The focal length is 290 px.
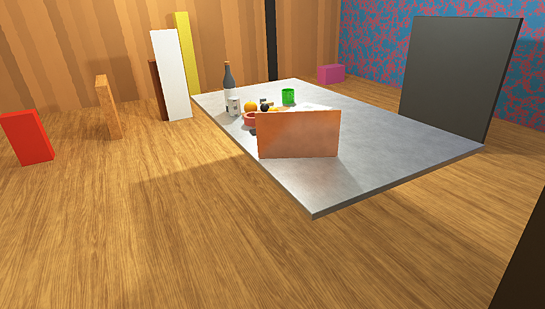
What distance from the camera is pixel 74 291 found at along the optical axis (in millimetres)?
1438

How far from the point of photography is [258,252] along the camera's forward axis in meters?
1.612

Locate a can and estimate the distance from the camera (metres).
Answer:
(234,106), 1.724 metres

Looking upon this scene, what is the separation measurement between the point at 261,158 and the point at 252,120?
0.385 metres

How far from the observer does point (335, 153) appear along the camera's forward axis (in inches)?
49.08

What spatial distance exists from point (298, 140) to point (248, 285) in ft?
2.493

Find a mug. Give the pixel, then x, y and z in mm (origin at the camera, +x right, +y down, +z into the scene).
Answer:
[288,96], at (103, -380, 1909)

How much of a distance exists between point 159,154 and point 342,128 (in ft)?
6.165

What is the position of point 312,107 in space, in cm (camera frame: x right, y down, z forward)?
(25.4, -29.9, 184.9)

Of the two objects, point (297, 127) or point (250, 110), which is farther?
point (250, 110)

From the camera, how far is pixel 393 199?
6.456 feet

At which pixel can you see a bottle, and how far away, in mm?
(229,84), 1750 mm

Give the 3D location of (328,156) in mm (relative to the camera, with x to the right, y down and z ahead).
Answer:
(239, 10, 1257)

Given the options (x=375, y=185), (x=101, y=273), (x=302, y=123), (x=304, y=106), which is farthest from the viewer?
(x=304, y=106)

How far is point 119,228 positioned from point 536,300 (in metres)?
1.979

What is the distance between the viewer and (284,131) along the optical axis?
3.921ft

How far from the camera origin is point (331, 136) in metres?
1.202

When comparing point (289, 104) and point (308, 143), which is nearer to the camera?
point (308, 143)

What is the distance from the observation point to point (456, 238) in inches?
64.33

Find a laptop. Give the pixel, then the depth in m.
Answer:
[297,134], 1.200 m

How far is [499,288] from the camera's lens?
0.874 meters
